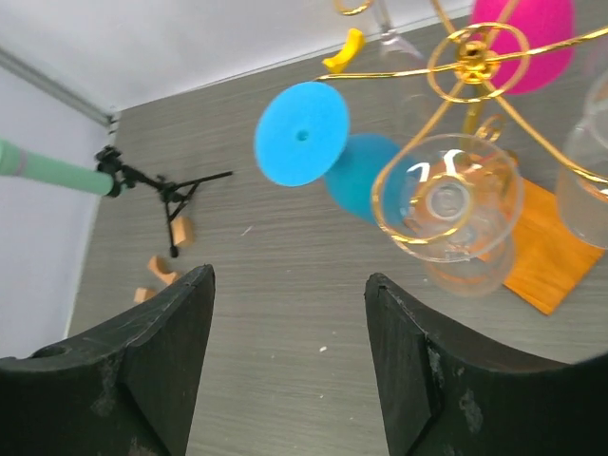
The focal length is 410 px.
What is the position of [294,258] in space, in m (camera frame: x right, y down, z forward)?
(-0.014, 0.048, 0.645)

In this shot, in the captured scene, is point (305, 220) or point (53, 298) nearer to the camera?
point (305, 220)

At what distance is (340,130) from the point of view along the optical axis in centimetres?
26.9

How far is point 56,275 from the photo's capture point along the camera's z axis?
2.966 feet

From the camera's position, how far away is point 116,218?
0.879m

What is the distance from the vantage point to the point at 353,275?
592 mm

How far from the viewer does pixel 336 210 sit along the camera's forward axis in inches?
25.08

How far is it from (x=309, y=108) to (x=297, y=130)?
1.7 centimetres

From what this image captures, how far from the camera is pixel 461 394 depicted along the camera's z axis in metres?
0.063

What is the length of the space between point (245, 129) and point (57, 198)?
491 mm

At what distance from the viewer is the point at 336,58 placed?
701 mm

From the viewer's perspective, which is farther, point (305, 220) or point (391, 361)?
point (305, 220)

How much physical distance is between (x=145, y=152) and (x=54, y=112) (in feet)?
0.812

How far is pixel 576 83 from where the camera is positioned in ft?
1.742

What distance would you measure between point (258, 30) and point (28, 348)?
0.796 m

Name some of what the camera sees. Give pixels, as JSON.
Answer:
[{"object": "clear wine glass", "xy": [446, 204]}]

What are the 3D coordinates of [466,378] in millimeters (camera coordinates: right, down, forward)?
(24, 22, 61)
